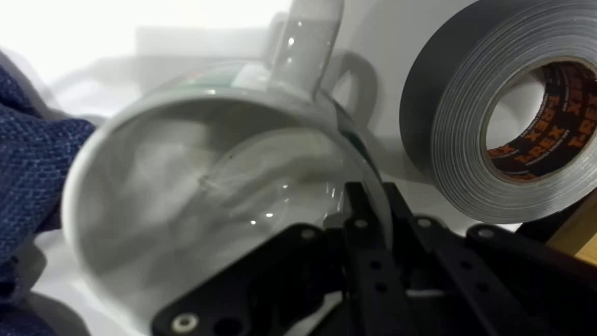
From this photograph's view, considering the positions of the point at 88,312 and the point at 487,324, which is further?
the point at 88,312

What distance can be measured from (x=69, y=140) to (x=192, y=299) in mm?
136

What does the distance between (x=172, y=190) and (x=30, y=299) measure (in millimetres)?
188

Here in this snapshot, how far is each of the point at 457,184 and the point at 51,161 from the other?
225mm

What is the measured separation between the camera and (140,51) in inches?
8.50

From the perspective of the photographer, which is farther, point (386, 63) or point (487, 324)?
point (386, 63)

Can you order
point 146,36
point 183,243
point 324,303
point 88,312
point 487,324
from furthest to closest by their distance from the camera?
point 88,312
point 146,36
point 183,243
point 324,303
point 487,324

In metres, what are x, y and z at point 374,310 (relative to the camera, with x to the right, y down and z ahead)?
(0.016, 0.030, 0.080)

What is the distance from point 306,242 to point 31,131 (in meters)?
0.15

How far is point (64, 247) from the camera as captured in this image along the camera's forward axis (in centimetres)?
26.1

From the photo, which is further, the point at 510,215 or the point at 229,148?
the point at 510,215

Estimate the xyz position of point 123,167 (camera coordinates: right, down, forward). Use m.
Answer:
(-0.069, 0.000, 0.149)

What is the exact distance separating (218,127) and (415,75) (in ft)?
0.43

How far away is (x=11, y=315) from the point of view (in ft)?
0.78

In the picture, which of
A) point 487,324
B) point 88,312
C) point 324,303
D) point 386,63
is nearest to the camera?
point 487,324

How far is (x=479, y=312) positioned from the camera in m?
0.08

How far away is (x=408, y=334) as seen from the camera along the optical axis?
0.237 ft

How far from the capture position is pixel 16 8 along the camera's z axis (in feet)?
0.65

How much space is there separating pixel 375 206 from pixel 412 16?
5.89 inches

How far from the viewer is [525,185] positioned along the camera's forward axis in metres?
0.24

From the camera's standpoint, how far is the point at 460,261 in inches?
3.89

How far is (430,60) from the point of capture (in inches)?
9.03

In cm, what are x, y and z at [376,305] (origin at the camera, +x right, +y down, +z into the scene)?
(1.7, 3.0, 8.2)
